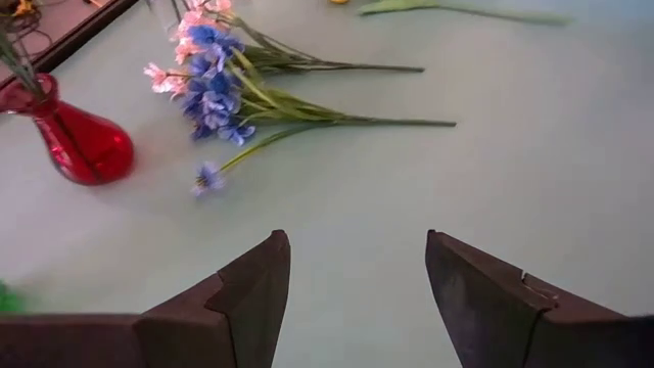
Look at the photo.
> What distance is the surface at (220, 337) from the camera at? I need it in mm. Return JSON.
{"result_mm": 54}
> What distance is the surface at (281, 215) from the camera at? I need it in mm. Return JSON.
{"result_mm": 300}
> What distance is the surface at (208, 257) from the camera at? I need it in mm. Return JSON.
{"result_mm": 282}
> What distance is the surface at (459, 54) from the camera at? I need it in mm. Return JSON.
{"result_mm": 399}
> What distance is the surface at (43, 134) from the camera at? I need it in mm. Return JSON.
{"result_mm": 277}
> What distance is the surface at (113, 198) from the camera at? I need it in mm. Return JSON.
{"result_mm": 317}
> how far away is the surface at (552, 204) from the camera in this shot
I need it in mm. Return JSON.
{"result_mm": 291}
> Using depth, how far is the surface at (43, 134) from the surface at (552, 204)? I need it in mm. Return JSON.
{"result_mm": 444}
